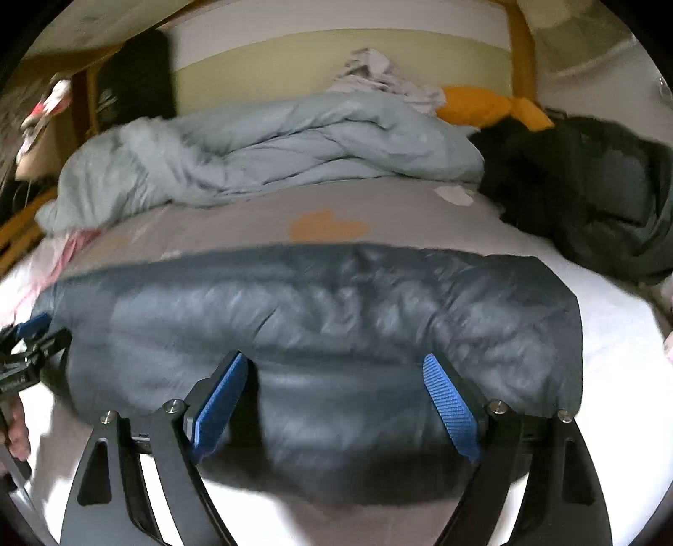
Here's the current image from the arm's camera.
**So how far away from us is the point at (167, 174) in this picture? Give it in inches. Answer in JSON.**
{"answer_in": 20.5}

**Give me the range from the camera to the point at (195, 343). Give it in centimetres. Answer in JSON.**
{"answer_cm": 12.4}

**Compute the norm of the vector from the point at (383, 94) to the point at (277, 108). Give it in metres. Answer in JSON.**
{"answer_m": 0.272}

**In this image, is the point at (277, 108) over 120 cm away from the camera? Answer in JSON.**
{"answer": false}

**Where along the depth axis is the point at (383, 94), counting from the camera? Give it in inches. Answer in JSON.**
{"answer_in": 20.1}

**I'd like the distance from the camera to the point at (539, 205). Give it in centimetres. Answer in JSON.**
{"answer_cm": 30.3}

